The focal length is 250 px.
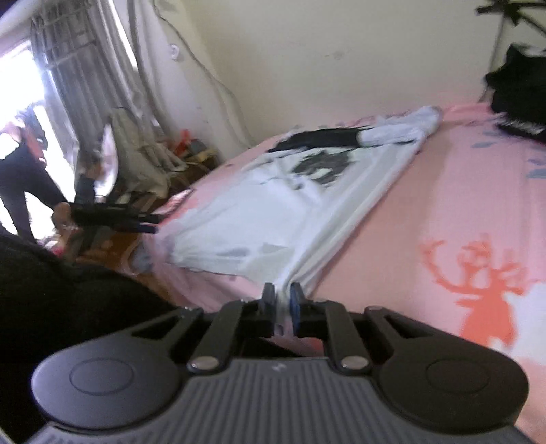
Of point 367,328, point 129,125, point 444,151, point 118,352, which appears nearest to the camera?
point 118,352

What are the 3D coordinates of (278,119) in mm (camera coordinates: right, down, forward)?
(-5, -414, 905)

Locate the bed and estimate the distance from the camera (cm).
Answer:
[443,191], 21.8 cm

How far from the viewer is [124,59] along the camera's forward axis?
1020mm

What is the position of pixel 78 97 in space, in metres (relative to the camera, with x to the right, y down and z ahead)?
(-1.714, -1.118, 1.439)

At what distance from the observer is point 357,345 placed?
0.064 m

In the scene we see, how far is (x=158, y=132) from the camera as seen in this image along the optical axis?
1.222 m

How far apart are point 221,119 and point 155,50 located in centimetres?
50.9

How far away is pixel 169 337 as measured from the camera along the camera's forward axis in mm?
65

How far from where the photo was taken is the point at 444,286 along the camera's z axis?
0.456 feet

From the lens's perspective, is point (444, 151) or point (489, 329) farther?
point (444, 151)

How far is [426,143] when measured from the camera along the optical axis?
1.095ft

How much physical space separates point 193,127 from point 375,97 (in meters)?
0.805

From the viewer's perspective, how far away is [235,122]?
40.57 inches

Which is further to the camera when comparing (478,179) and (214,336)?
(478,179)

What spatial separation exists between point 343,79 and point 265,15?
0.348 metres

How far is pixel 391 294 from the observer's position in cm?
15.7

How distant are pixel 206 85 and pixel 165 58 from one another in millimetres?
259

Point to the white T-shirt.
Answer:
[273,211]
